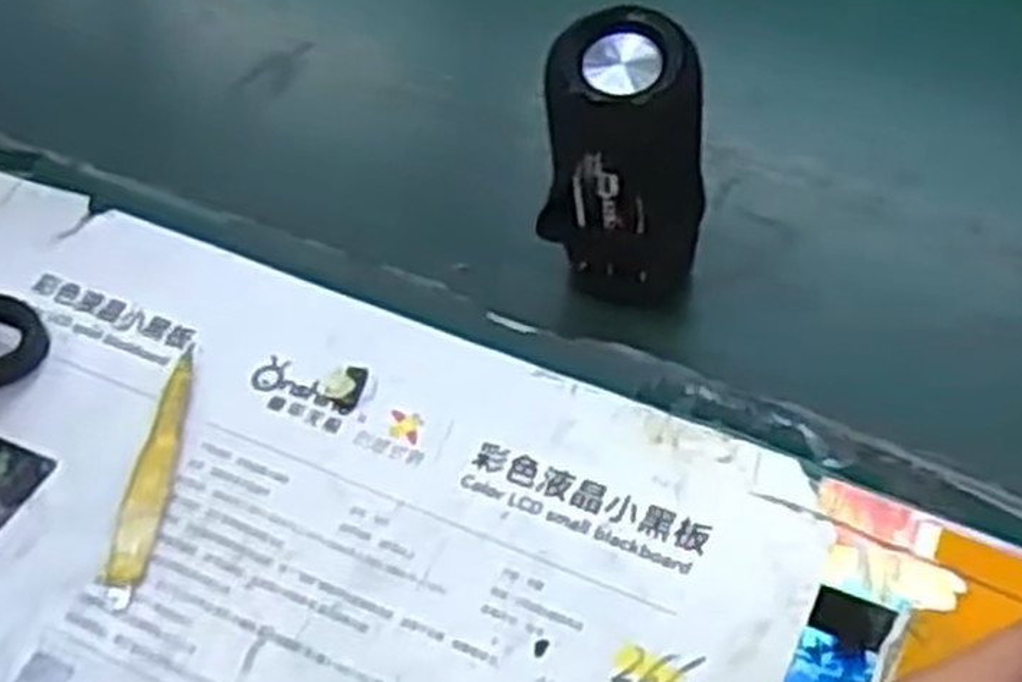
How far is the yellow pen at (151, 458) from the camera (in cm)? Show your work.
Edges: (193, 350), (114, 590)
Actual size parallel to the image plane ≈ 10.9 cm
Size in pixels = √((193 − 114)² + (590 − 350)²) = 253 px
Focal length ≈ 1150 px
Distance from the camera = focal length × actual size ÷ size in pixels = 1150 × 10.9 ÷ 253 = 49.5 cm
